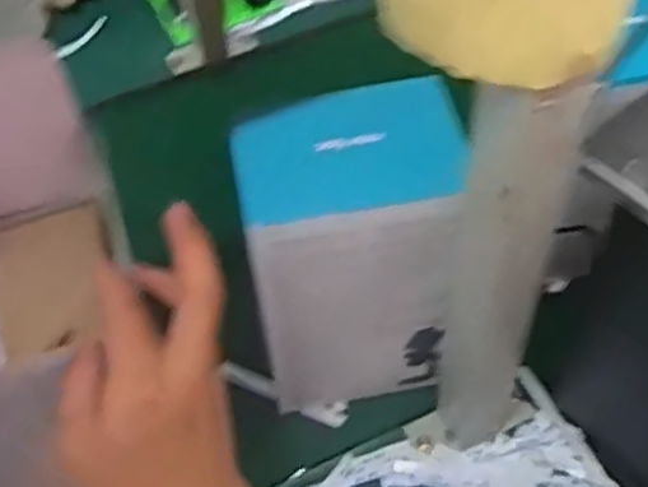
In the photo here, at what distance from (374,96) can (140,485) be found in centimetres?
30.4

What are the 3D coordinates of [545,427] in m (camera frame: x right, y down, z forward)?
(0.174, 0.144, 0.650)

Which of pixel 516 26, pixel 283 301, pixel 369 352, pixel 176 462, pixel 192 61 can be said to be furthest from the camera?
pixel 192 61

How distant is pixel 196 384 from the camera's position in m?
0.411

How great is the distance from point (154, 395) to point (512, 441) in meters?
0.349

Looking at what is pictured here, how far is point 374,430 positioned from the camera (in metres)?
0.670

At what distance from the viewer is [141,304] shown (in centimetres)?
42.4

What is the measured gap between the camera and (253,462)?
26.28 inches

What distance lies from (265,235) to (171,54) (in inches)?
20.86

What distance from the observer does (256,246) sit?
50.6 centimetres

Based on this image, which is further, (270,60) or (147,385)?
(270,60)

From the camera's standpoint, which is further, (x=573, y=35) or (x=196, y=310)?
(x=196, y=310)

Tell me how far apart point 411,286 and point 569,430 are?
20.4 cm

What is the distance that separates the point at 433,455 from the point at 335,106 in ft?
0.923

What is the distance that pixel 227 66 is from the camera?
97.8 centimetres

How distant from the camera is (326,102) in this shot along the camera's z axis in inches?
22.20

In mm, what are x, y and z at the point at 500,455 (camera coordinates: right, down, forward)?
(137, 164, 641)

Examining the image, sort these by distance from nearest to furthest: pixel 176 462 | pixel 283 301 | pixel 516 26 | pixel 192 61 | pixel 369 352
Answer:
1. pixel 516 26
2. pixel 176 462
3. pixel 283 301
4. pixel 369 352
5. pixel 192 61

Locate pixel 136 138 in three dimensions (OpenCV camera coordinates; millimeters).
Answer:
(-194, -109, 846)

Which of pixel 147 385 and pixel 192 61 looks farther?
pixel 192 61

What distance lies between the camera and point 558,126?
40.3cm

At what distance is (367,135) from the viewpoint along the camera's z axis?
552mm

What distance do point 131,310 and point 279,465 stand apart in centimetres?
29.2
